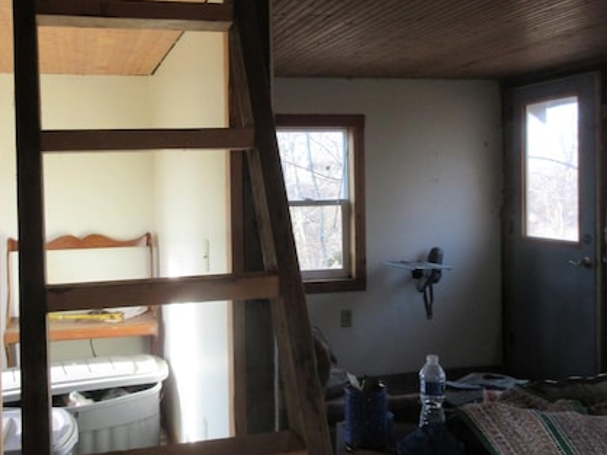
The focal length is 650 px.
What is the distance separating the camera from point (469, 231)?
4928 millimetres

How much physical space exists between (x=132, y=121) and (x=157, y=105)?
1.29ft

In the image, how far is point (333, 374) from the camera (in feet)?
11.4

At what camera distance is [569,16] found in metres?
2.98

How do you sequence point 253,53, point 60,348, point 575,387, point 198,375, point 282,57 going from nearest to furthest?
point 253,53 < point 575,387 < point 198,375 < point 282,57 < point 60,348

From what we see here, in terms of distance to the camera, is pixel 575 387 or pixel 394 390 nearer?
pixel 575 387

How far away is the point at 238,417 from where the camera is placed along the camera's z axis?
1.98 metres

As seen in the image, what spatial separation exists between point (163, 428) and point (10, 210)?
69.2 inches

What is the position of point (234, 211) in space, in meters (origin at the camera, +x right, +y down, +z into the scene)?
(-0.21, -0.05, 1.99)

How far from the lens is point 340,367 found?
15.2 ft

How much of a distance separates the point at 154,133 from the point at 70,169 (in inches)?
132

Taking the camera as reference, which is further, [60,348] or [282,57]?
[60,348]

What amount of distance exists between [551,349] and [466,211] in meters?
1.10

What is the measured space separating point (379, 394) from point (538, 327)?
9.79ft

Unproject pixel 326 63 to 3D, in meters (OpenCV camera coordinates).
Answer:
(0.14, -1.00, 4.00)

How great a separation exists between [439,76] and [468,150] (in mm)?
591

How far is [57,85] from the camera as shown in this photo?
13.8 ft

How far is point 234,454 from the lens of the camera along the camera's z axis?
3.57ft

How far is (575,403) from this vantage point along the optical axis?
2.05 meters

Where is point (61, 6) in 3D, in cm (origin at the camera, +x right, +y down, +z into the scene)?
(-52, -48, 136)

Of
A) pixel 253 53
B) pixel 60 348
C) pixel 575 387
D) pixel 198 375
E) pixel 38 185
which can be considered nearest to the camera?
pixel 38 185

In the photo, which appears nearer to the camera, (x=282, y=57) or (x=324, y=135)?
(x=282, y=57)

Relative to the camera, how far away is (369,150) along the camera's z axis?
4.65 metres
